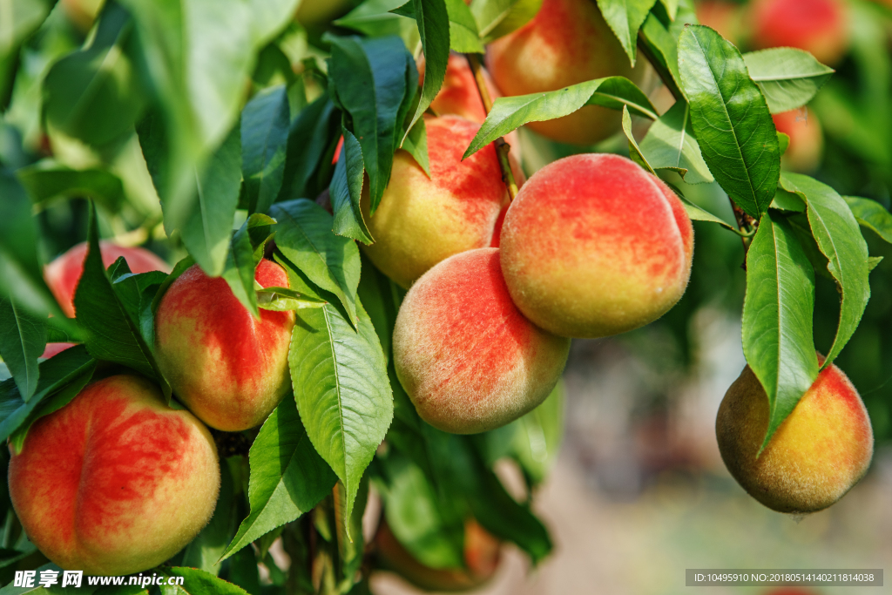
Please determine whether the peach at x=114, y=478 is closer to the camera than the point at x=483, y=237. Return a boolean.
true
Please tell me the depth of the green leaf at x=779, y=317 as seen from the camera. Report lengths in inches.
12.7 in
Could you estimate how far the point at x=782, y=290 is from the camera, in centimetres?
33.0 cm
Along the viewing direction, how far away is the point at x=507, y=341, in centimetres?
33.7 cm
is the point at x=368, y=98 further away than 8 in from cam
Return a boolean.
true
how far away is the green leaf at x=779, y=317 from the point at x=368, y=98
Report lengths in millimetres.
180 mm
